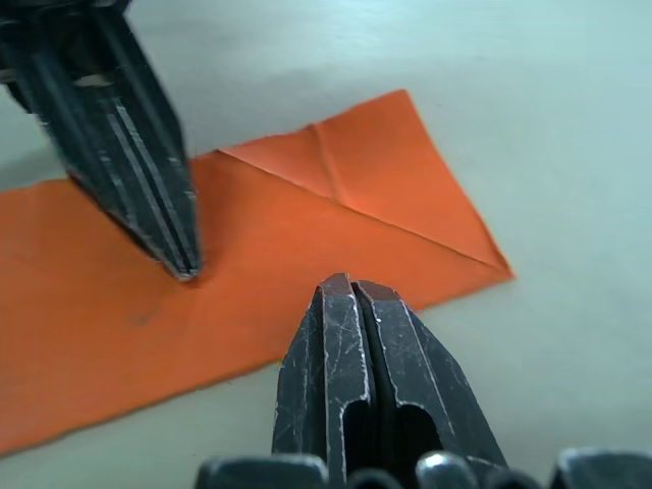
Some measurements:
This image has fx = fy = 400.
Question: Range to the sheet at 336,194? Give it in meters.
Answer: about 0.124m

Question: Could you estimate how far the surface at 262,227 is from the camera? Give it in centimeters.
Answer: about 11.8cm

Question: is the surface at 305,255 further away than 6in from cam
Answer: no

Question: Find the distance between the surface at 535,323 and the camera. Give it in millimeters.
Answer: about 105mm

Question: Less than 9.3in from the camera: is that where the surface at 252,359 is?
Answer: yes

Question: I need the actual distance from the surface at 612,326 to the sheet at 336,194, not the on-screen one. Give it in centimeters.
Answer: about 8.4cm

